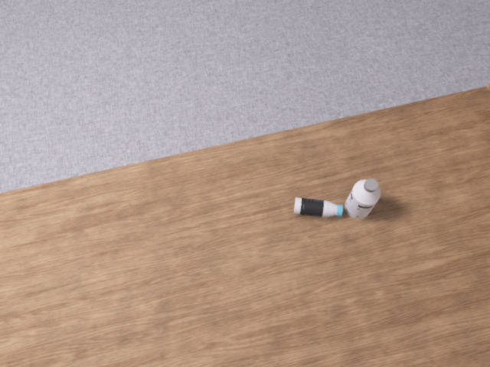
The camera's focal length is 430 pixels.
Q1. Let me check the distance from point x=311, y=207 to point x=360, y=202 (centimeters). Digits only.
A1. 12.6

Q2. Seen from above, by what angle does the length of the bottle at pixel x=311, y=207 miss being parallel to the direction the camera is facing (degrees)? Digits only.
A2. 79

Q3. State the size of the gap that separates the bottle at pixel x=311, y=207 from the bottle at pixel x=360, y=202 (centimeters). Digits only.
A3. 1.2

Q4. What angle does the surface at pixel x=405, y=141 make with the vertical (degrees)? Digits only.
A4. 90

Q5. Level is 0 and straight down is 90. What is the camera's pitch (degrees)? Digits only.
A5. 66

